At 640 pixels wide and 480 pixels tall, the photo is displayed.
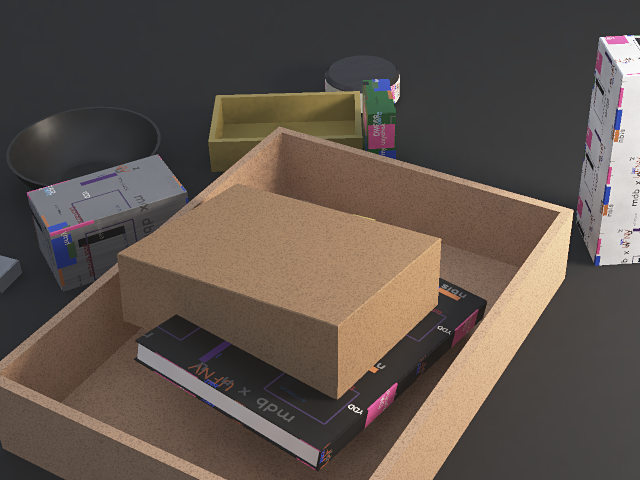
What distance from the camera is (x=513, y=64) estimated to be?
1.301 m

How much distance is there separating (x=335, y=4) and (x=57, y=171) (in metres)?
0.500

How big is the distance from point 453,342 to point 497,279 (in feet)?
0.414

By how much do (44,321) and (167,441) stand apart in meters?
0.194

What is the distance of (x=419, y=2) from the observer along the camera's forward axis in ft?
4.761

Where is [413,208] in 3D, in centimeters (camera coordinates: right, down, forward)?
(8.7, -2.9, 101.0)

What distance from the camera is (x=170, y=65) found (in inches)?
52.35

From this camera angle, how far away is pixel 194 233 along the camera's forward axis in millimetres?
858

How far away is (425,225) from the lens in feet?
3.326

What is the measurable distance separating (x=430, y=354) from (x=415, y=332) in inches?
1.00

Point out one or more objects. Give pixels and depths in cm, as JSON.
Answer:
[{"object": "tray", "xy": [284, 113], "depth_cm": 119.7}, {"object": "bowl", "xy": [80, 144], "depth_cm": 115.9}]

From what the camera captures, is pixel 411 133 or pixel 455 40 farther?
pixel 455 40

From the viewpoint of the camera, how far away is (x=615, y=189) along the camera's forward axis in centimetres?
93.4

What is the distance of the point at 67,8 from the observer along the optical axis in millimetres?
1475

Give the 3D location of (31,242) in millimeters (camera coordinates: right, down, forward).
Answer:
(-278, 2, 1044)

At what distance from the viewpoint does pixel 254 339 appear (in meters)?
0.784

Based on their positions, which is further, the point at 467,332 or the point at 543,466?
the point at 467,332

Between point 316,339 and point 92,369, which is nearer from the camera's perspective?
point 316,339
